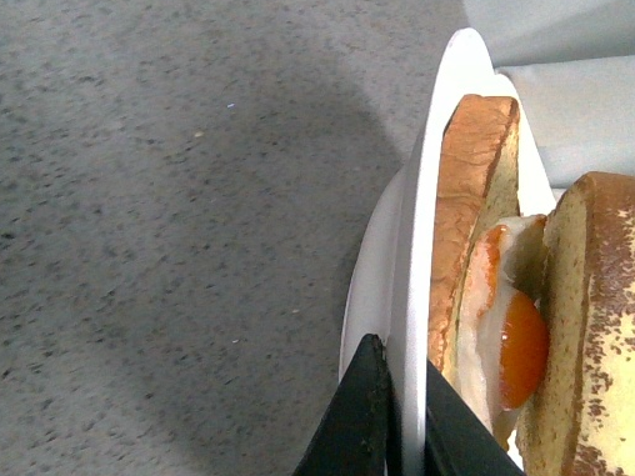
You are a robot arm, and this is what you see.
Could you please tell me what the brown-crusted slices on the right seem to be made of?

They seem to be made of bread, possibly toasted.

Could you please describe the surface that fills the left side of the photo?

It is a dark grey surface with lighter speckles.

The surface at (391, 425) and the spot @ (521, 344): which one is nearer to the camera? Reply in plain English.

In this photo, of the surface at (391, 425) and the spot @ (521, 344), the one closer to the camera is the surface at (391, 425).

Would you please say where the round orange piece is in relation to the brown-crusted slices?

The round orange piece is between the brown-crusted slices.

